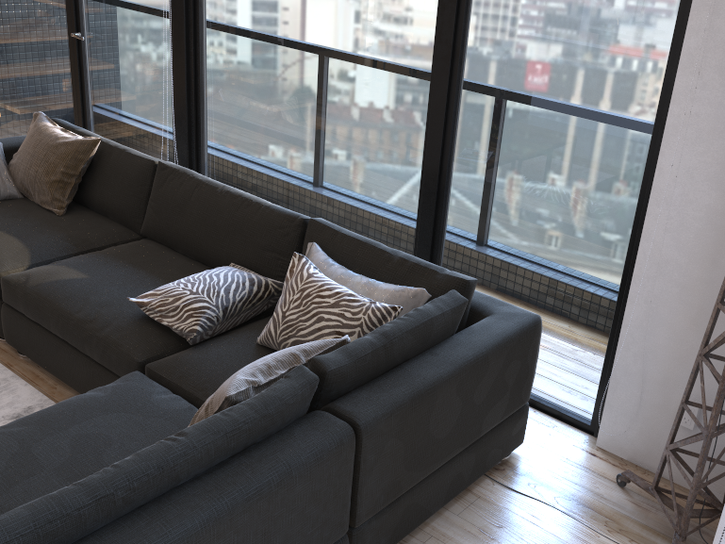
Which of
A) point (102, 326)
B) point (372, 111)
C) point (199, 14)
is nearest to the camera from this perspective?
point (102, 326)

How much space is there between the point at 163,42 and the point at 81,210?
1.01 m

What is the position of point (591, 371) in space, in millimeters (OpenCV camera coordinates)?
(902, 393, 3243)

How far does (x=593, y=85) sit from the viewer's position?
293 centimetres

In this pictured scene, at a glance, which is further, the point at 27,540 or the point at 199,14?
the point at 199,14

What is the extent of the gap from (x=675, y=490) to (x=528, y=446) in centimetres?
56

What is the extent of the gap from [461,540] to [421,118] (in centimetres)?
170

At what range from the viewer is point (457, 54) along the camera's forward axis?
325cm

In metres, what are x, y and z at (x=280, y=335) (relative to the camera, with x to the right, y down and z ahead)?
(-0.28, 0.22, 2.88)

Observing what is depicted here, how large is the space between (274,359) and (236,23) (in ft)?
7.28

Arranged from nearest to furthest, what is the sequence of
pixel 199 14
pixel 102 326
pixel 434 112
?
1. pixel 102 326
2. pixel 434 112
3. pixel 199 14

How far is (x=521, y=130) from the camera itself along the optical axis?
10.4 feet

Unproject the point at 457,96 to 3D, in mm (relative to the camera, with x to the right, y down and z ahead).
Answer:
(379, -697, 3316)

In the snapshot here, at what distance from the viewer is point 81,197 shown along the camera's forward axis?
4.21 metres

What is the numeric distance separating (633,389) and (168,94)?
2900 millimetres

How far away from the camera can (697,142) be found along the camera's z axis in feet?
8.70

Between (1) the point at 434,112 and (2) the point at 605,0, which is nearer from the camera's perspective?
(2) the point at 605,0

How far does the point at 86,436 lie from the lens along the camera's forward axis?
2.46 meters

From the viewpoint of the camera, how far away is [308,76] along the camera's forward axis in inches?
151

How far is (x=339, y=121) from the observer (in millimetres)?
3784

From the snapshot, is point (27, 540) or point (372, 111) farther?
point (372, 111)

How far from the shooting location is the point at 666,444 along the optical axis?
2778 mm

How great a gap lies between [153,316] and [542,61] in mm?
1701
